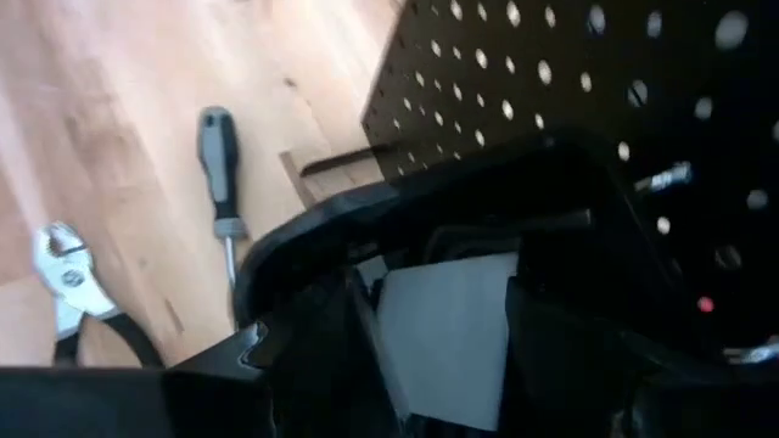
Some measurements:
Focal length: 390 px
1. For the gripper to distance itself from the pliers seen at (61,251), does it need to move left or right?
A) left
B) right
B
2. Hey, the gripper's getting a bit close to the silver shaft seen at (228,239) — which way should it scoot sideways to back off?
A) left
B) right
B
